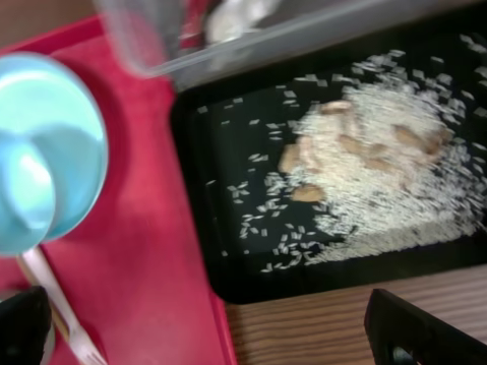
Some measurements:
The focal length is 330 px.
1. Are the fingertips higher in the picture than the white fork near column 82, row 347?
yes
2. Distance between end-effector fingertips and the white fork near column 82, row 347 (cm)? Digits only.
32.0
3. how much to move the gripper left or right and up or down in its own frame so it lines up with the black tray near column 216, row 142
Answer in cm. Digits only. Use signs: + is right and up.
[0.6, -2.3]
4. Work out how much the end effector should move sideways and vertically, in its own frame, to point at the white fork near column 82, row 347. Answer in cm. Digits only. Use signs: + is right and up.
[-13.4, -23.4]
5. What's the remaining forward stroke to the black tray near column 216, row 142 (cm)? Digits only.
22.3
